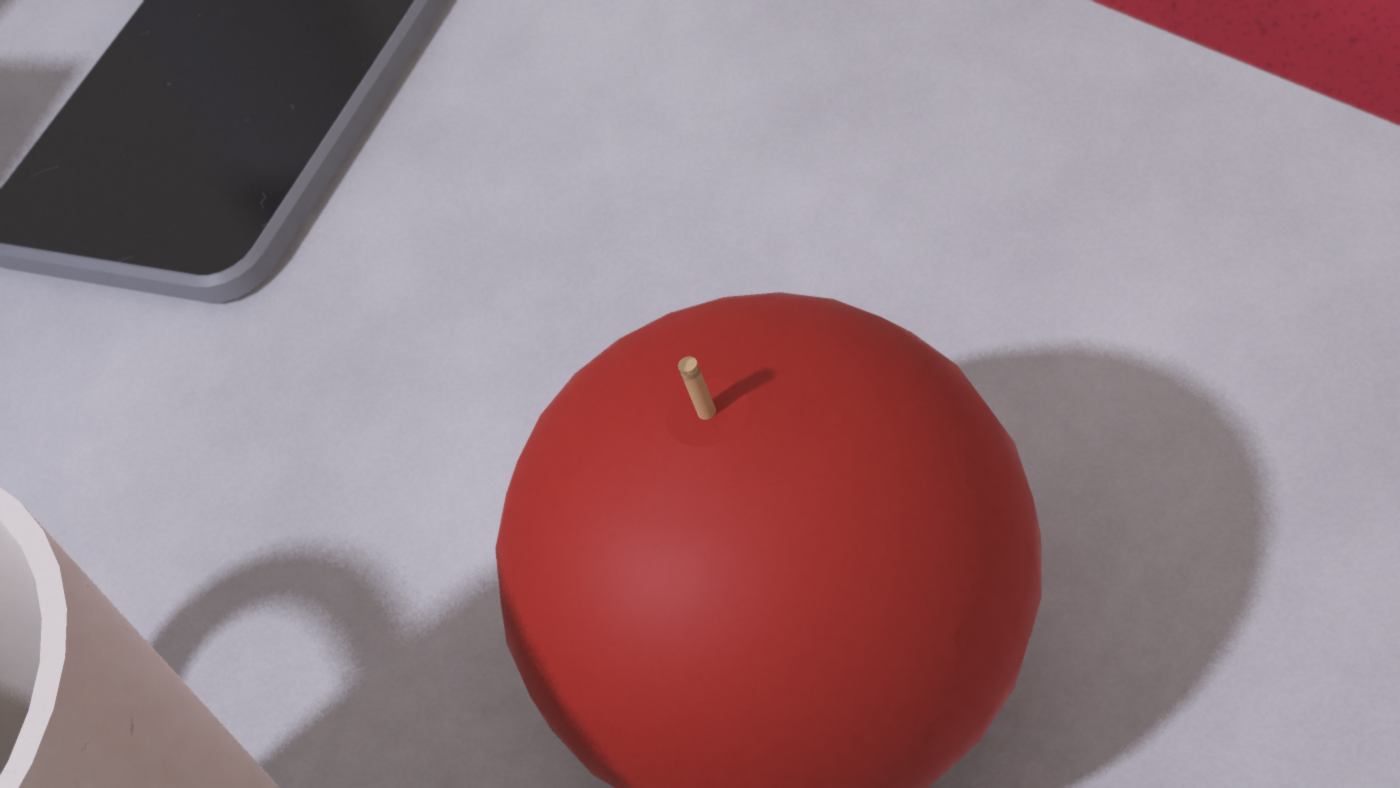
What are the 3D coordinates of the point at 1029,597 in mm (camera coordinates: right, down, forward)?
(45, 28, 265)

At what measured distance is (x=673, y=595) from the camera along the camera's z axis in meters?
0.245

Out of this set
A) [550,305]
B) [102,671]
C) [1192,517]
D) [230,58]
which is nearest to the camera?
[102,671]

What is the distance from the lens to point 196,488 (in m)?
0.369

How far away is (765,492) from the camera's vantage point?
0.245 meters

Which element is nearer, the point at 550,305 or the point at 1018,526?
the point at 1018,526

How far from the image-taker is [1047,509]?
0.318 metres

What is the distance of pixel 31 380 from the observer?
40.0 centimetres

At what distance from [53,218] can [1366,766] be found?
290mm

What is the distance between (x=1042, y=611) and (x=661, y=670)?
8.4 centimetres

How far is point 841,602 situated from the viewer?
24.3cm

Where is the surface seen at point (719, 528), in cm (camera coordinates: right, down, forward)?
(0.2, 1.7, 24.4)

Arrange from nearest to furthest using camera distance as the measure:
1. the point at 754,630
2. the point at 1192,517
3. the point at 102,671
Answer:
the point at 102,671 < the point at 754,630 < the point at 1192,517

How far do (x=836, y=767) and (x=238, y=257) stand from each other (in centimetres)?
19.8

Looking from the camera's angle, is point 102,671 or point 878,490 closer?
point 102,671

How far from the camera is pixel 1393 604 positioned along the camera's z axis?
0.957 ft

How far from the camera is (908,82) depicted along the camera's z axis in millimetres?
389

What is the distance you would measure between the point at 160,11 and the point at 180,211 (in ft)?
0.238

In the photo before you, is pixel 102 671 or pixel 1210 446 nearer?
pixel 102 671

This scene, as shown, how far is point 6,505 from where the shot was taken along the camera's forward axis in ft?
0.741

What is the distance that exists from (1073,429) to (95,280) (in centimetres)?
21.2

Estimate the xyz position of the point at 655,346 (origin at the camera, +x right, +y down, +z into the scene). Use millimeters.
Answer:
(-6, -7, 266)

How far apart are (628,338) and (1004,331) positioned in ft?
0.310
